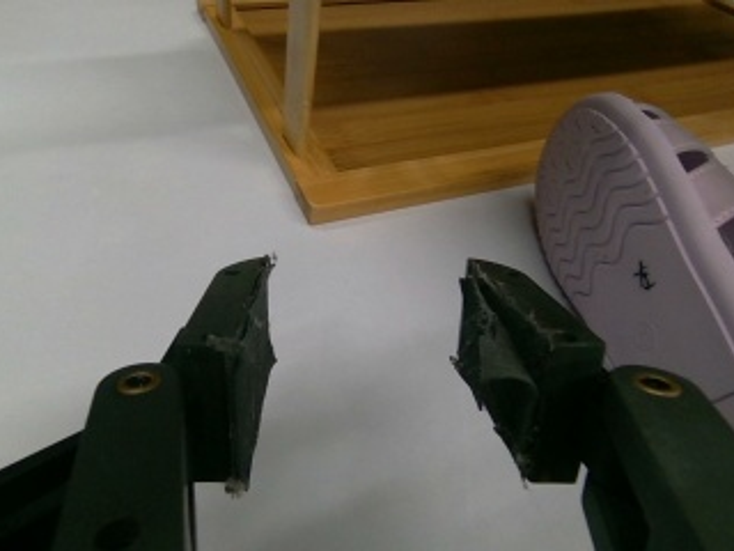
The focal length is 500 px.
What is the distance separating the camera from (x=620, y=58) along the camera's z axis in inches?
14.35

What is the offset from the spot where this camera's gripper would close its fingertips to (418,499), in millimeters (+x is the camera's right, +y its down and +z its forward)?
(15, 57, 31)

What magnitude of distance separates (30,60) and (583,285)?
0.306 metres

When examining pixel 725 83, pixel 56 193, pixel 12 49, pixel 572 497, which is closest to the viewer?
pixel 572 497

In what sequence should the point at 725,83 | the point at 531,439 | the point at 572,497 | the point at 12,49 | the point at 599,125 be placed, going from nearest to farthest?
the point at 531,439 → the point at 572,497 → the point at 599,125 → the point at 12,49 → the point at 725,83

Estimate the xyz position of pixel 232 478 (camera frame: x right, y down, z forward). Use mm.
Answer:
(-21, 32, 76)

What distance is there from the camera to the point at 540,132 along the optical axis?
0.283 m

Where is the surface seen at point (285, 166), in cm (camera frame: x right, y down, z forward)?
(-3.8, -5.1, 23.1)

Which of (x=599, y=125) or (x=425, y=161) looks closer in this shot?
(x=599, y=125)

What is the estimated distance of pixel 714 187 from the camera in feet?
0.507

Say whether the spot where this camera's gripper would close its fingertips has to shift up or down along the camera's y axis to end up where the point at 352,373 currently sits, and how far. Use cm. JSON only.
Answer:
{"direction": "down", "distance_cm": 2.5}

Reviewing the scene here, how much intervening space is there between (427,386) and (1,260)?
163 millimetres

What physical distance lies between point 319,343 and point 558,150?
123 mm

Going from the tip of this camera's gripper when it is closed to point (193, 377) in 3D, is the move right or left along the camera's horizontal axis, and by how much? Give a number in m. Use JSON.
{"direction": "left", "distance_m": 0.026}

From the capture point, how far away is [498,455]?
0.158m

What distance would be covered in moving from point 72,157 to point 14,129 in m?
0.037

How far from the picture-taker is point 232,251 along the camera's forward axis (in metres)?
0.197

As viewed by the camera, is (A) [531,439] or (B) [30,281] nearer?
(A) [531,439]

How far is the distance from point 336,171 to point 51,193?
0.405 feet

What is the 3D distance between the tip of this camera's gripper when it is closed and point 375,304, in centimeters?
7.6

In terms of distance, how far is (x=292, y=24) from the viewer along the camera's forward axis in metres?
0.196

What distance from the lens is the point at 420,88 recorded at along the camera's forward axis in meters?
0.294

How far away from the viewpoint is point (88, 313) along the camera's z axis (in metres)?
0.167

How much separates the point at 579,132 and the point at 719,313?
8.4cm

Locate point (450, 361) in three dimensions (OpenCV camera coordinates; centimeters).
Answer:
(2.9, 3.0, 17.8)

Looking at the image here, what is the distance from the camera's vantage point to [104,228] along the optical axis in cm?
19.3

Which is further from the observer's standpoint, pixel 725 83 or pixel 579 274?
pixel 725 83
